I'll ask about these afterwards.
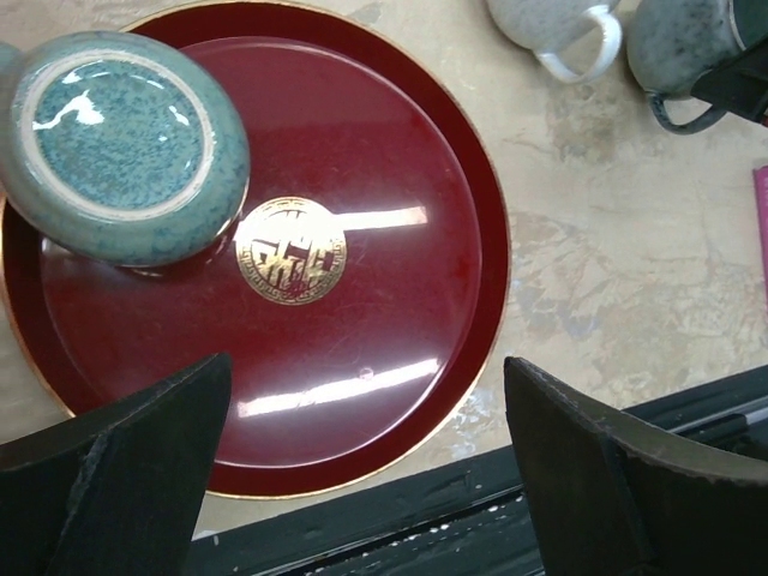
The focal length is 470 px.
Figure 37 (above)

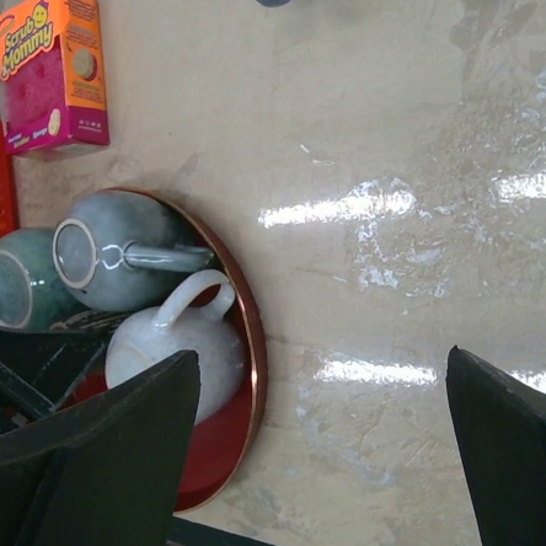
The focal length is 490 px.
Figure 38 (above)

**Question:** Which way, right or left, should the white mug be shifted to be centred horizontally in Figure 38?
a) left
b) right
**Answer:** b

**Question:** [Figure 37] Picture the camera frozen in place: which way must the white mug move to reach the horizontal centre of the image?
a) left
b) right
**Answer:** a

